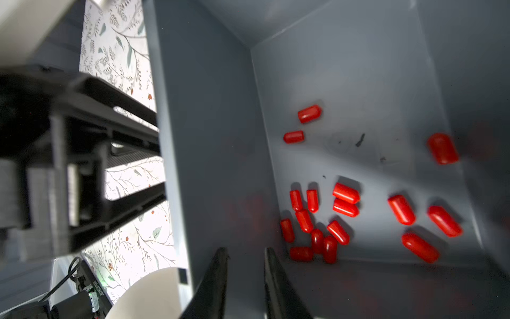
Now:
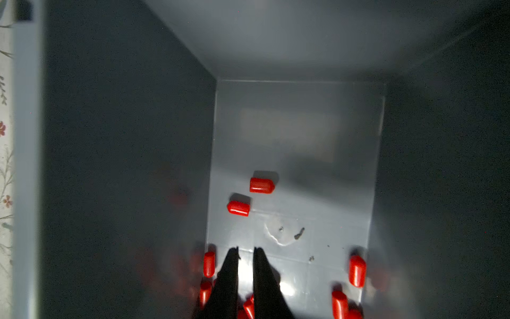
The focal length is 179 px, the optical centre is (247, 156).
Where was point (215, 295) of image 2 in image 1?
on the gripper
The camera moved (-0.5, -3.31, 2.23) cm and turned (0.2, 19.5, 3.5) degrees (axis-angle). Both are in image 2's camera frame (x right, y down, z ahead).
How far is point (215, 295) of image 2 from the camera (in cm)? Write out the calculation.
In image 1: it moves with the camera, so can't triangulate
Depth by eye ≈ 6.5 cm
